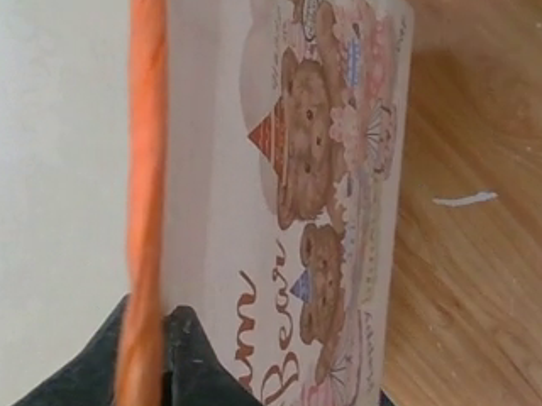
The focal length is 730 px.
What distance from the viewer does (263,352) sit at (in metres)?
0.19

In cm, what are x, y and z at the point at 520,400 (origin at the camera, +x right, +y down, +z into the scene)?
(13.7, 11.0, 41.7)

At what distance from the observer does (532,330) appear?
0.42 metres

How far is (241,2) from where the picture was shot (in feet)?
0.57

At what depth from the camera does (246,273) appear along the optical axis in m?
0.17

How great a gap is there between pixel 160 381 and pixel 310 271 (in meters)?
0.13

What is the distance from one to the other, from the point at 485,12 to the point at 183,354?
1.215 ft

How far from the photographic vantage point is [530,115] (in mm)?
418

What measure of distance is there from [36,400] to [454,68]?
384 mm

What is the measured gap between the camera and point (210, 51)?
0.16 m

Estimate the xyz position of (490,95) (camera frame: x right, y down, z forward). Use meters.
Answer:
(0.121, -0.060, 0.426)

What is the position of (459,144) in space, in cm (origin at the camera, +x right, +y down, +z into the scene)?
(10.6, -3.3, 43.1)

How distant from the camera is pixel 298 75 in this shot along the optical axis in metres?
0.21

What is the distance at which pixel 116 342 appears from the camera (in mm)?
111

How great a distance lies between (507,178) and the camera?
422 mm
